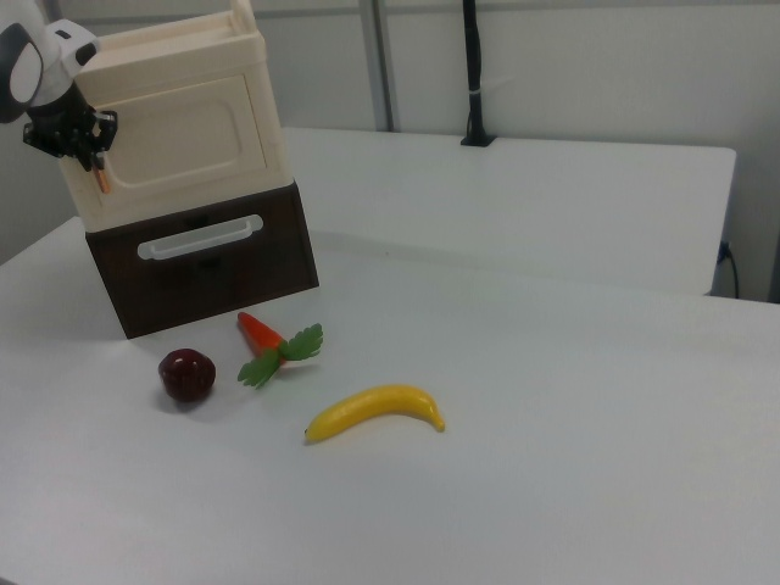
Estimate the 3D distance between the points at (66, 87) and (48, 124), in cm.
6.7
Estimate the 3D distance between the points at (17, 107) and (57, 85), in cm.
11.6
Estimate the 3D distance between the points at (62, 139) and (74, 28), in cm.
15.7
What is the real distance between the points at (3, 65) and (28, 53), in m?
0.042
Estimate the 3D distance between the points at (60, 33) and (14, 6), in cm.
12.7
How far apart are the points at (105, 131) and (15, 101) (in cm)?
22.6
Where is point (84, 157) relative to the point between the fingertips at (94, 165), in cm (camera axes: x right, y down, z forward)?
-0.5, -0.7, -2.3
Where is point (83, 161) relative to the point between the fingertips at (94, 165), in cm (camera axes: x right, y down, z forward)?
-0.5, -0.1, -2.8
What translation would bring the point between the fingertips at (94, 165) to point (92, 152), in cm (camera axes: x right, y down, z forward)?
1.4, -1.0, -4.3
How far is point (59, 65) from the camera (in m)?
0.915
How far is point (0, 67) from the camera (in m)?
0.792
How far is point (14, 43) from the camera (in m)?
0.810
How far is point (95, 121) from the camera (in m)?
1.025
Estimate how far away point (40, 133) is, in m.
1.034
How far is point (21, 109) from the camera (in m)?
0.832
